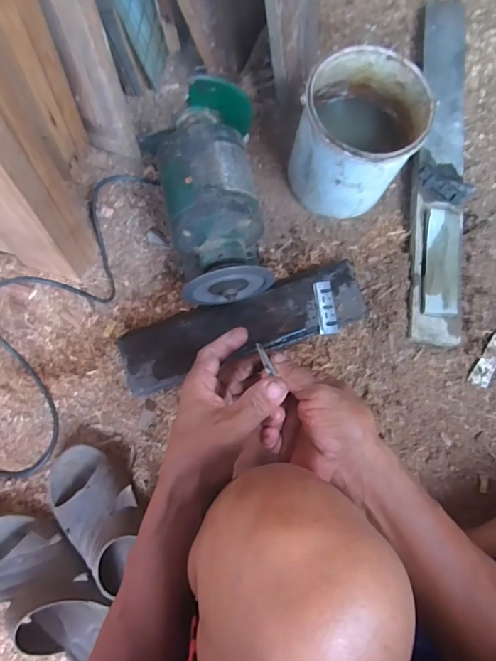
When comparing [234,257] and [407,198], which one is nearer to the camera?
[234,257]

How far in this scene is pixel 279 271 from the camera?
0.698 m

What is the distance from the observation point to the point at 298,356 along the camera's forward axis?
2.199ft

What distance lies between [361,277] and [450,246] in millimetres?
143

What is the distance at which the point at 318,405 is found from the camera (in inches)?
14.39

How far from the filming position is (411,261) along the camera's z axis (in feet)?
2.342

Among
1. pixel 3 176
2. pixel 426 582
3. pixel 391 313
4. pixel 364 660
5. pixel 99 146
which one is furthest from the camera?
pixel 99 146

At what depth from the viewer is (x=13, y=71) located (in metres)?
0.549

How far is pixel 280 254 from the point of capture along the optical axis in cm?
72.2

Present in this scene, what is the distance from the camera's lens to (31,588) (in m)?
0.571

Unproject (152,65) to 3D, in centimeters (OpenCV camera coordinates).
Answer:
(-17.0, -47.1, 76.9)

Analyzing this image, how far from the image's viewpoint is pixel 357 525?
23.6 centimetres

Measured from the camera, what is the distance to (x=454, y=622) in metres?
0.327

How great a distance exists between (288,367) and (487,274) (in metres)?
0.508

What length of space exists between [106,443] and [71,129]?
1.650ft

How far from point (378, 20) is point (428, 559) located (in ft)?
3.089

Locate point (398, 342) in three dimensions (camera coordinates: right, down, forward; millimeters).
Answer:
(240, 19, 691)

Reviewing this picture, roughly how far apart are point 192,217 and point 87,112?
0.324m

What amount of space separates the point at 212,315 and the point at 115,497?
0.294 metres

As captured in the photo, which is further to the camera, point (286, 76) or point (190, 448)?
point (286, 76)

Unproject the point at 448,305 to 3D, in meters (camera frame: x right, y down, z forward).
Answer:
(0.311, -0.039, 0.671)

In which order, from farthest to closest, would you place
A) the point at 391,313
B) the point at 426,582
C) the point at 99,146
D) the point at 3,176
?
the point at 99,146 → the point at 391,313 → the point at 3,176 → the point at 426,582

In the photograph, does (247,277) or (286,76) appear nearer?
(247,277)
